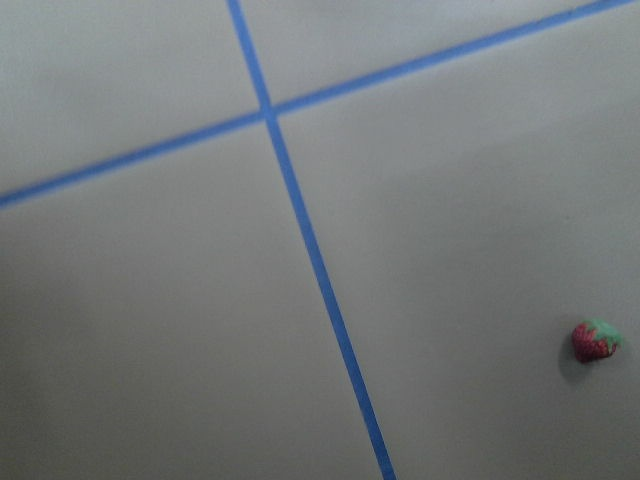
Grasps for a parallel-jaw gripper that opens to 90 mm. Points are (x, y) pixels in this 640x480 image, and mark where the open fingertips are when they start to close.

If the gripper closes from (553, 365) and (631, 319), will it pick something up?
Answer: Yes

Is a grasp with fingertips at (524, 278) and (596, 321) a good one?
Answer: No

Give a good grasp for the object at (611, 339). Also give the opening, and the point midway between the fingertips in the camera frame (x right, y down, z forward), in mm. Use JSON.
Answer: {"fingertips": [[561, 315], [616, 358]], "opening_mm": 58, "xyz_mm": [217, 76, 375]}

